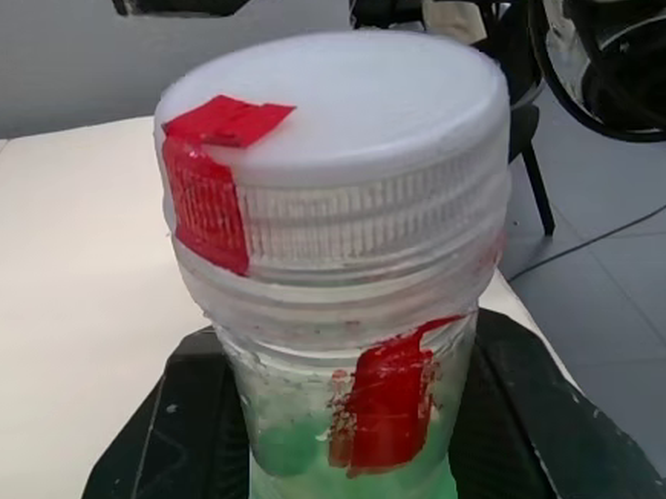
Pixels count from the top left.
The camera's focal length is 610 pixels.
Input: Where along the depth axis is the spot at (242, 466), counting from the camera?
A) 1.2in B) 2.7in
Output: B) 2.7in
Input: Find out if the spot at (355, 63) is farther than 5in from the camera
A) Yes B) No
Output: B) No
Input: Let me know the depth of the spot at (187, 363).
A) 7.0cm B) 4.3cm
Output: A) 7.0cm
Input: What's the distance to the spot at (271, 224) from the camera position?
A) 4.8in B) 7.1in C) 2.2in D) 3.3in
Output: C) 2.2in
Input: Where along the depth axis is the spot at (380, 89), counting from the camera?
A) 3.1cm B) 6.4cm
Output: B) 6.4cm
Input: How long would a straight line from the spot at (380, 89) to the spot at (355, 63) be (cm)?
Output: 0.8cm.
